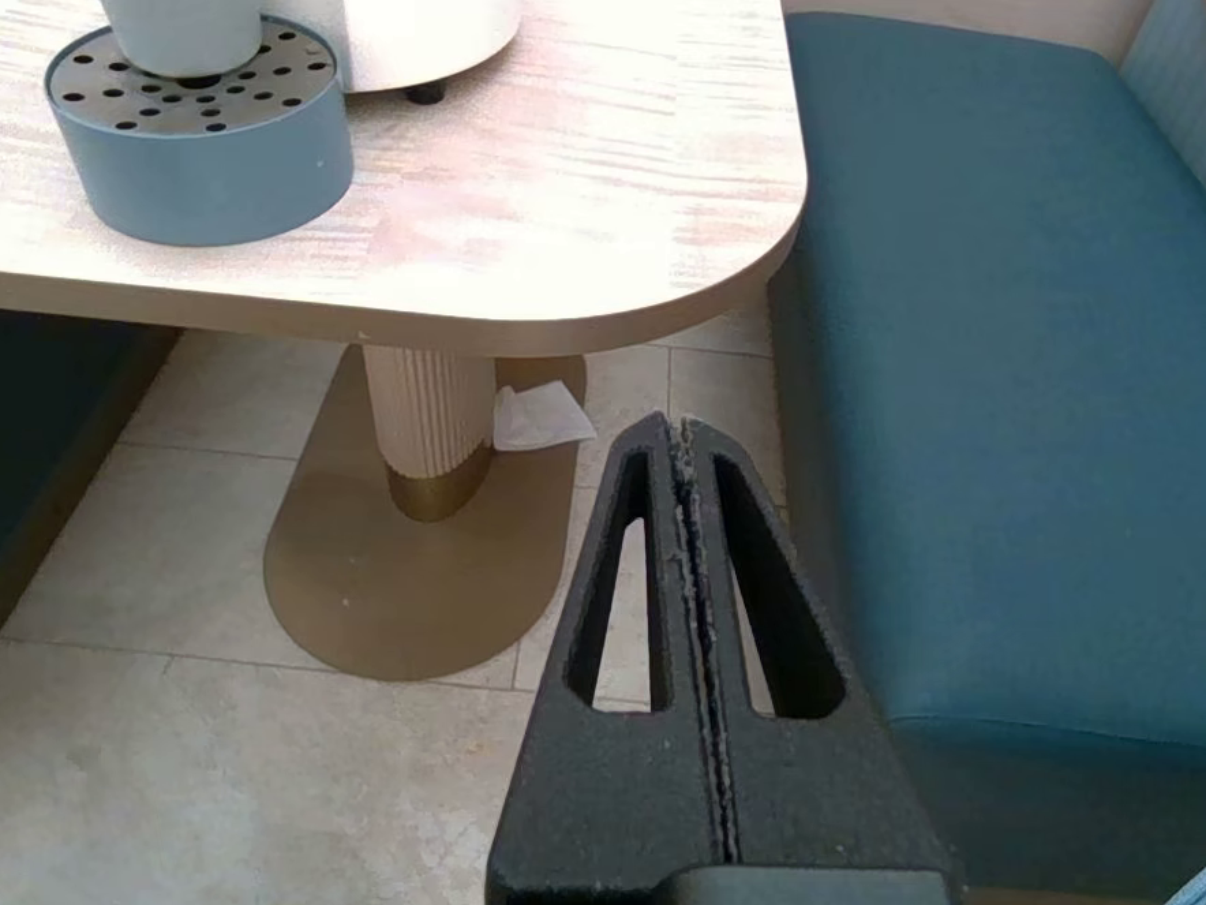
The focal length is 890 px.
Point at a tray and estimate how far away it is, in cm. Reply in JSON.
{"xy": [201, 168], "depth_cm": 35.2}
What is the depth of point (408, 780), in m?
0.945
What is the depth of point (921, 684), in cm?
60.6
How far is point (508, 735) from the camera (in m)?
0.994
